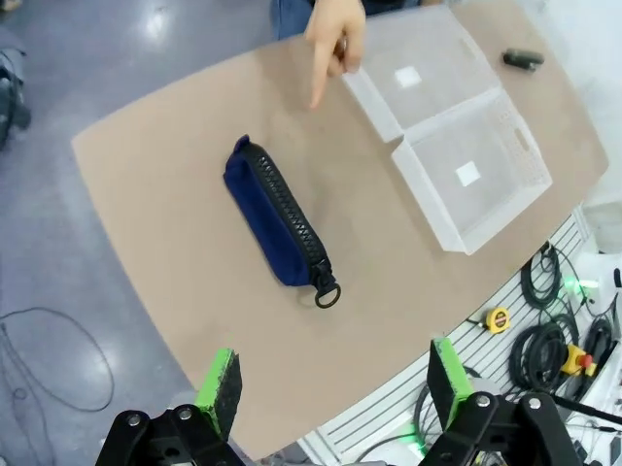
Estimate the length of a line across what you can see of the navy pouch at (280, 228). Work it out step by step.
Physical size ≈ 26.5 cm
Opposite edges: (234, 151), (327, 307)
Size in pixels = √((327 − 234)² + (307 − 151)²) = 182 px
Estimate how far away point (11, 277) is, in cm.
113.5
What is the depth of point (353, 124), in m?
0.567
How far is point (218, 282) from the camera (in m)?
0.494
